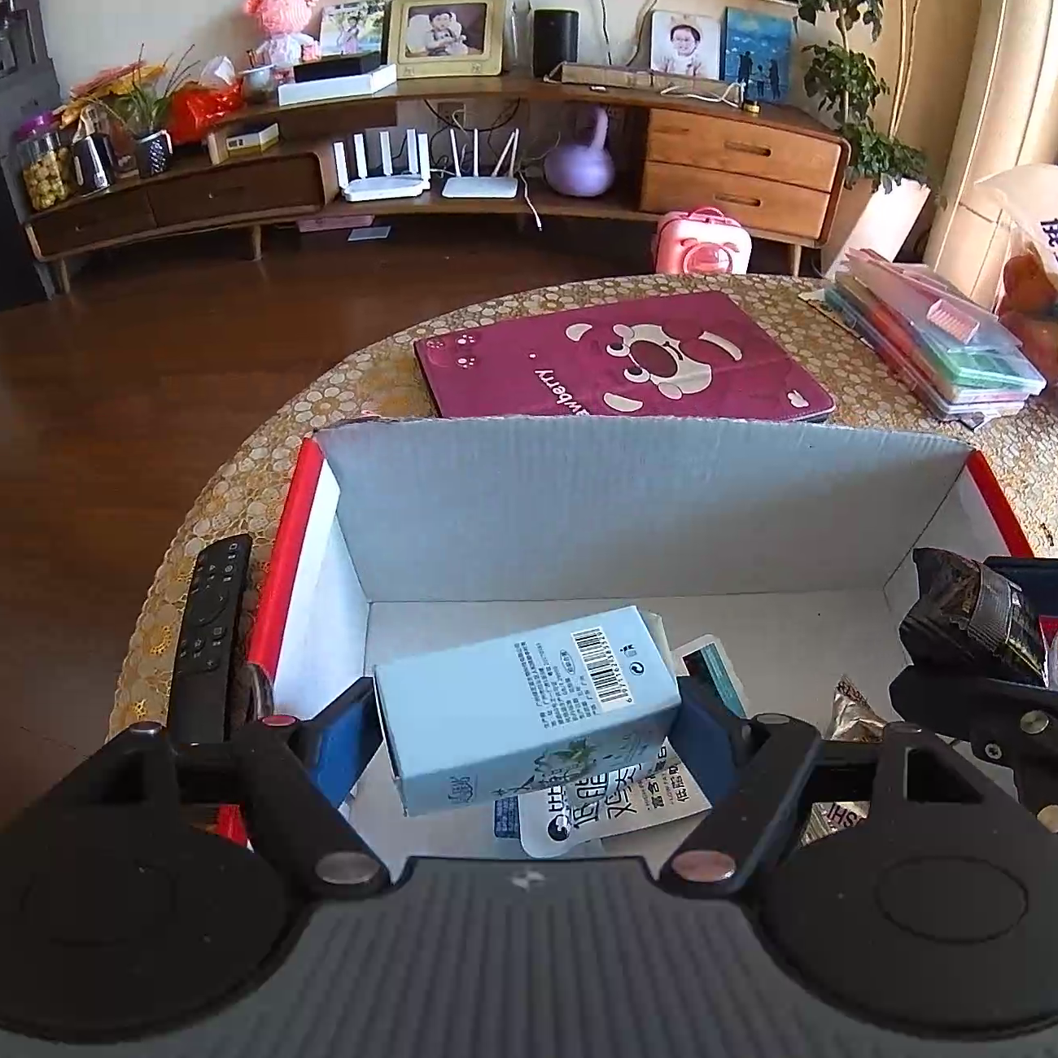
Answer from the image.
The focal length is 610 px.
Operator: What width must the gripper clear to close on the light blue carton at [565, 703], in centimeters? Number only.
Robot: 3.7
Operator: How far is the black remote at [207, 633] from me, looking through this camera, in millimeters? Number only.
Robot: 260
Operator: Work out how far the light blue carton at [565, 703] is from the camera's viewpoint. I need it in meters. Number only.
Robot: 0.132
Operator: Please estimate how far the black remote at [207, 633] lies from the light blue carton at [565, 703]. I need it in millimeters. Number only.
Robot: 205
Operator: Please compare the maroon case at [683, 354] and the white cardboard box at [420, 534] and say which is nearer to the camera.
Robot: white cardboard box
